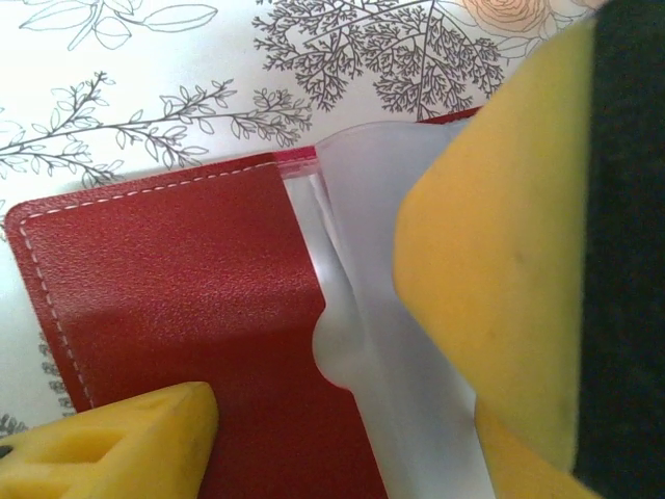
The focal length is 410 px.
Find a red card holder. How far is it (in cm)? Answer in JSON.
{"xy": [174, 278], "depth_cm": 9.8}
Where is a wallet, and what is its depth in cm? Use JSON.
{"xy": [206, 272], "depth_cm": 9.9}
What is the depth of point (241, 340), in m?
0.099
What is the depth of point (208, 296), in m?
0.099
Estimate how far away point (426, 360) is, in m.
0.107
